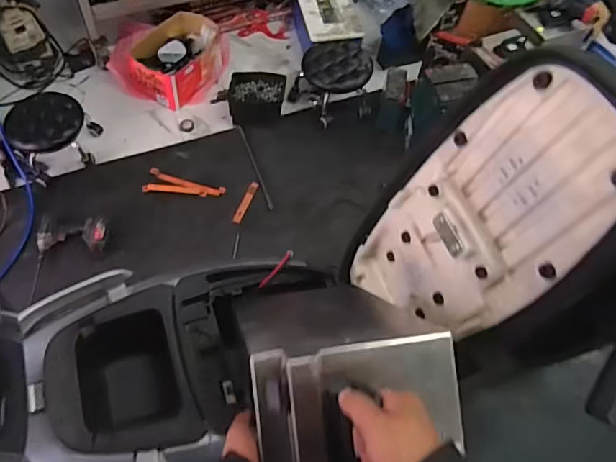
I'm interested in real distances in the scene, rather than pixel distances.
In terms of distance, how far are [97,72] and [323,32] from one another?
0.94 meters

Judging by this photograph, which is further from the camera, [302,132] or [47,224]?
[302,132]

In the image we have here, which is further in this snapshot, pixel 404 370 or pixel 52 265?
pixel 52 265

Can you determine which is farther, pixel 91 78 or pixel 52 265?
pixel 91 78

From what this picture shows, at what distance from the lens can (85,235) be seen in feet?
5.06

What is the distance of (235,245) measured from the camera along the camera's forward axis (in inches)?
65.84

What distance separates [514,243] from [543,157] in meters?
0.13

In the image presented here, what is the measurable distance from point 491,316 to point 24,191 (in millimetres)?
1557

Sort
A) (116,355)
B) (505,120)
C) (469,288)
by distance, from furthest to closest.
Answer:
(116,355) > (469,288) > (505,120)

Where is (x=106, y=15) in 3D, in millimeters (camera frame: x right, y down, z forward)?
(-801, -856, 1819)

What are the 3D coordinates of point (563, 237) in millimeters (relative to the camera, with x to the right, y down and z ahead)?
(306, 5, 647)

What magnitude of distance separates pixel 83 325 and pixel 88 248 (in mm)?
789

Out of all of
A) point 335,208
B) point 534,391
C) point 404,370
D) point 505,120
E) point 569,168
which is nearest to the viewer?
point 404,370

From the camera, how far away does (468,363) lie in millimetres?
1318

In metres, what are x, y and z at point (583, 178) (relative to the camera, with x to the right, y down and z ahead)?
(0.310, -0.062, 0.606)

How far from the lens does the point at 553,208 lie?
0.65 metres

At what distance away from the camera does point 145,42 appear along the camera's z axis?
5.925 ft

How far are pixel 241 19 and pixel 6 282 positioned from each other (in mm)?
1459

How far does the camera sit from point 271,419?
0.54m

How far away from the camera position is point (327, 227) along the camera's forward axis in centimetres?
174.2

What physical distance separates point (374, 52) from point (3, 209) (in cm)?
157.2

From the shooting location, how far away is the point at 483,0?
1.86m

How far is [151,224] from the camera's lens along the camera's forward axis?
65.86 inches
